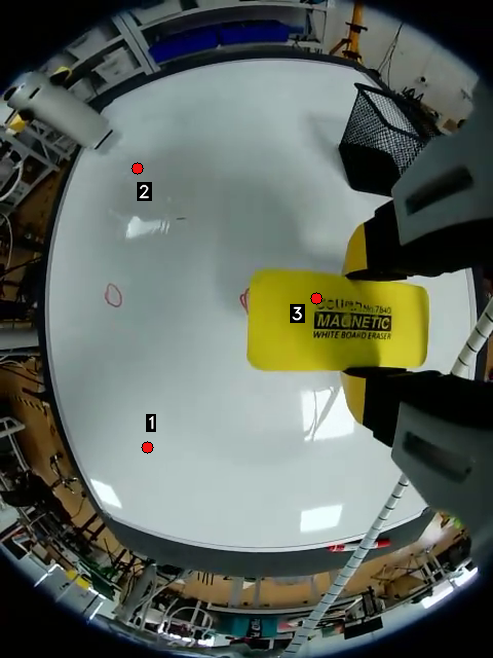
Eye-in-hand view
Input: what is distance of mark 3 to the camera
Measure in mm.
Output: about 94 mm
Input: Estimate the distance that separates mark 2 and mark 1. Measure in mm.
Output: about 340 mm
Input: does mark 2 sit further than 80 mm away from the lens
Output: yes
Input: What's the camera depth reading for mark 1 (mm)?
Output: about 197 mm
